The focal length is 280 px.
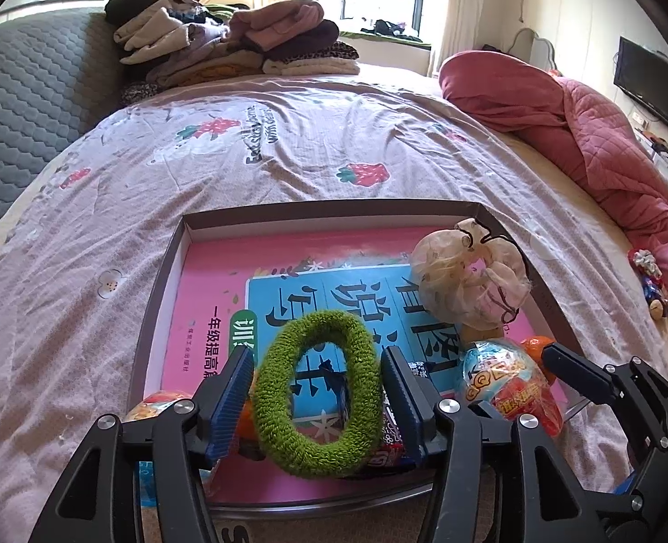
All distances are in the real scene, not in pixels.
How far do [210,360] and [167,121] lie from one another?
1.745ft

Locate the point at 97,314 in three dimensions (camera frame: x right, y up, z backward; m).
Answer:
(-0.193, -0.034, -0.168)

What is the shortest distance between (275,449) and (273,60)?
1.16 metres

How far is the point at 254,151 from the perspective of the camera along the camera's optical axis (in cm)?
35.4

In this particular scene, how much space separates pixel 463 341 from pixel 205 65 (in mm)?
1194

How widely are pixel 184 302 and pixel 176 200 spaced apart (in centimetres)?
14.1

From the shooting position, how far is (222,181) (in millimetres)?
301

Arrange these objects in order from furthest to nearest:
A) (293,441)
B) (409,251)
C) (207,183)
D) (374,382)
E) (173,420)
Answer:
(207,183)
(409,251)
(374,382)
(293,441)
(173,420)

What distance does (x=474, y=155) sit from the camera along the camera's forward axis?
0.41m

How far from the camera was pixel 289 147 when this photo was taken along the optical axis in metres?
0.37

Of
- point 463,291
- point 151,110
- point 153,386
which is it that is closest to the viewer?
point 153,386

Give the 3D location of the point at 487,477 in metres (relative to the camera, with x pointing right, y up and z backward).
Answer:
(0.096, -0.124, -0.117)

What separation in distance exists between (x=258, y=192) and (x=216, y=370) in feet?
0.67

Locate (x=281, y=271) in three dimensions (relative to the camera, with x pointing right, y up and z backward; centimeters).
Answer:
(-4.1, 0.0, -22.0)

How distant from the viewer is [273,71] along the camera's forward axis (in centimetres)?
84.1

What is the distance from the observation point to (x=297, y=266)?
8.85 inches

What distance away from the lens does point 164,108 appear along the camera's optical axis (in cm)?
51.1

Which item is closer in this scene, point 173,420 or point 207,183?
point 173,420

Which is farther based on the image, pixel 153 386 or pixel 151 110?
pixel 151 110

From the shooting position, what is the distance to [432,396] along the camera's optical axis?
80 mm

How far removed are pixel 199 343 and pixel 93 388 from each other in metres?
0.09

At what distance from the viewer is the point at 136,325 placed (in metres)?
0.17

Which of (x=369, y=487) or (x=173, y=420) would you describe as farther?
(x=369, y=487)
